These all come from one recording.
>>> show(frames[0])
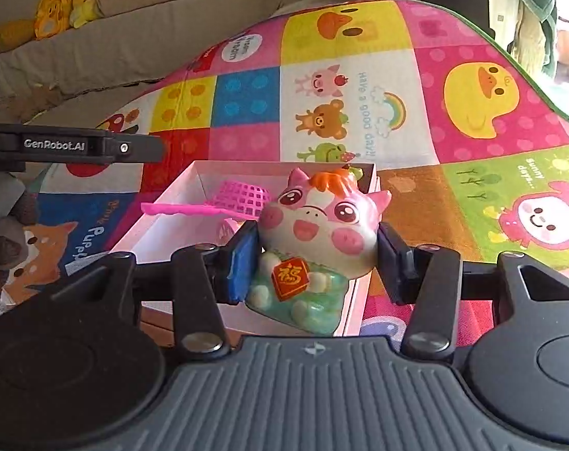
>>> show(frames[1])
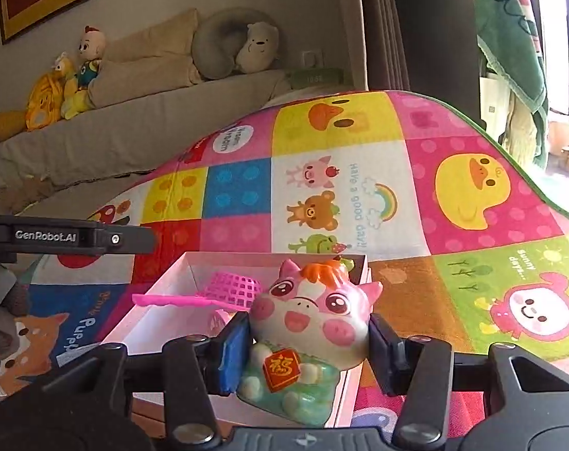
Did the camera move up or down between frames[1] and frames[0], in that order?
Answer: down
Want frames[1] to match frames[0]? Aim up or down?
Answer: down
